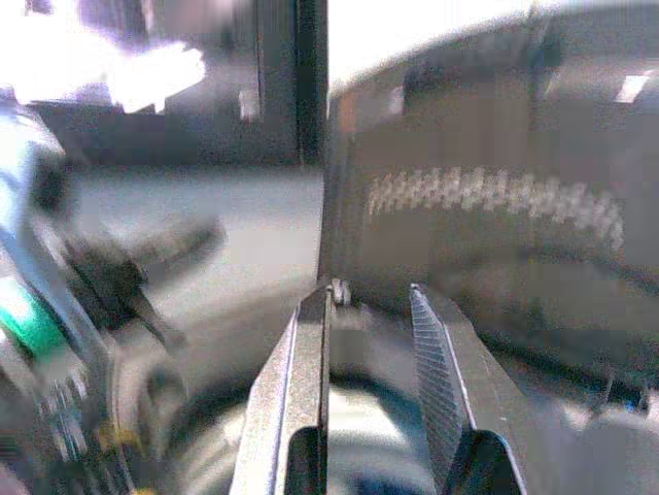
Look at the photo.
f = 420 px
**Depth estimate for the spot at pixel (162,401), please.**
0.410 metres

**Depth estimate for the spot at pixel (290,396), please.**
0.071 metres

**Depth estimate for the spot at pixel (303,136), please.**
0.720 metres

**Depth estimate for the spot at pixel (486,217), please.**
0.379 metres

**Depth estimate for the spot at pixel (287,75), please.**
0.702 metres

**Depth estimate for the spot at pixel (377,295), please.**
0.493 metres

